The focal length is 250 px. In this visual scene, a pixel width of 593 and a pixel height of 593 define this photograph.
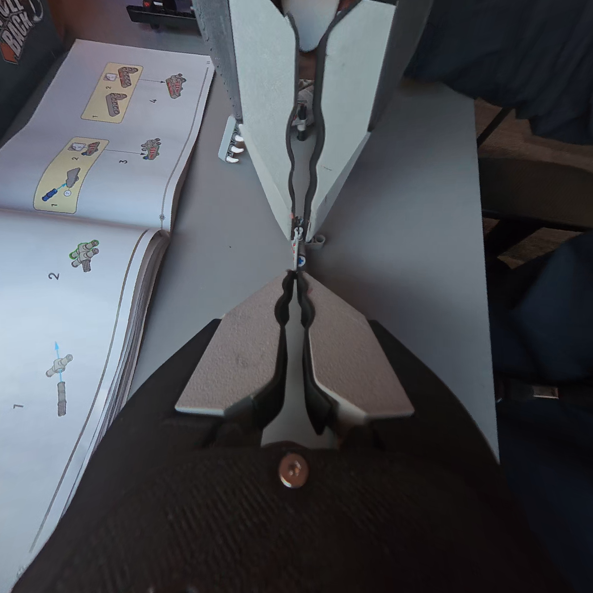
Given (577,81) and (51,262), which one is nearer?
(51,262)

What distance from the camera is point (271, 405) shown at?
0.239ft

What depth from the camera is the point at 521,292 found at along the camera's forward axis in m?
0.23

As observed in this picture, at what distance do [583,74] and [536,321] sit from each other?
21.3 centimetres

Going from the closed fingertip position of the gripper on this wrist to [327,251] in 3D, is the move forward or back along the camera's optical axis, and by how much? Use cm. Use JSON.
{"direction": "forward", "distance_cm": 2.7}

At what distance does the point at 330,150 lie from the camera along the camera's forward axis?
0.12m

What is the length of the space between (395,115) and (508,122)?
177.5 cm

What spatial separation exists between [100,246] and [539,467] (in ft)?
1.04

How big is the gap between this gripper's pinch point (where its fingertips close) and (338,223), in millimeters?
62

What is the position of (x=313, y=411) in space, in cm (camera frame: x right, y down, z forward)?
(0.5, 3.5, 7.7)

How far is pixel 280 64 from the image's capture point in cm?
10.3

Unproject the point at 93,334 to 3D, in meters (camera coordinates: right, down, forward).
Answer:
(-0.112, 0.021, 0.136)

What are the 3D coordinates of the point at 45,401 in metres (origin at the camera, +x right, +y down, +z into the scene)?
(-0.130, 0.054, 0.129)

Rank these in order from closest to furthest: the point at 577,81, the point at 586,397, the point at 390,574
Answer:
1. the point at 390,574
2. the point at 586,397
3. the point at 577,81

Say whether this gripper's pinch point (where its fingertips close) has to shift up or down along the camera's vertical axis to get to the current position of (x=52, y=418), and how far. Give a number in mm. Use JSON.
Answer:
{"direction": "down", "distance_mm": 77}

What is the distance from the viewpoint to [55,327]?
0.444 feet

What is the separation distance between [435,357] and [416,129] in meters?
0.20

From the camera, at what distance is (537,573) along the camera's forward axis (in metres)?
0.04

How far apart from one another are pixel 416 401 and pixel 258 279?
12.3cm

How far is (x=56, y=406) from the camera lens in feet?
0.42

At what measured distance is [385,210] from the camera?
0.641 feet

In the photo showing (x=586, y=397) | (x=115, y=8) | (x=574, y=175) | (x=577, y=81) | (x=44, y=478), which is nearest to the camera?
(x=44, y=478)

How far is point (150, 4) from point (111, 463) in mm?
353

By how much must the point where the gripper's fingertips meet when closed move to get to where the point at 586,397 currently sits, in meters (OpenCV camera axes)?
(0.191, 0.081, 0.012)

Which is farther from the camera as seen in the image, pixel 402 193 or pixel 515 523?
pixel 402 193

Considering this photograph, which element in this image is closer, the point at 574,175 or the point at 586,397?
the point at 586,397

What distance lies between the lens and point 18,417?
0.13 metres
